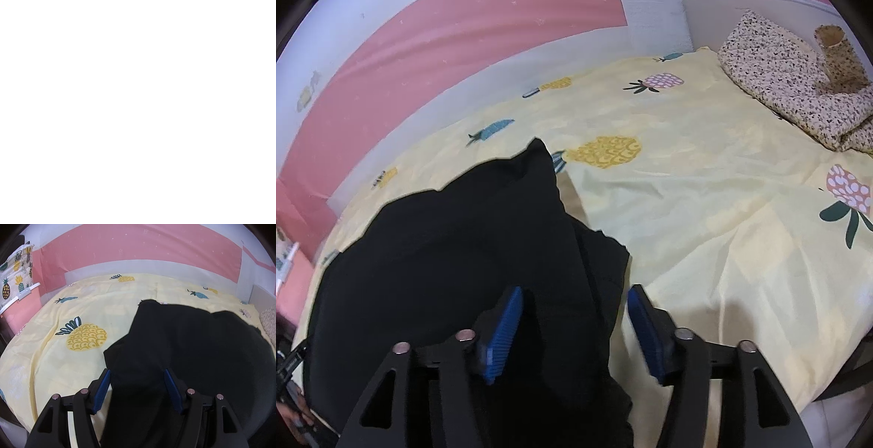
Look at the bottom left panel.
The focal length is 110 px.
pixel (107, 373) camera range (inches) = 4.2
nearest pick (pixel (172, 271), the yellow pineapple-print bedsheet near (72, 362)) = yellow pineapple-print bedsheet near (72, 362)
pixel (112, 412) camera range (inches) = 4.1
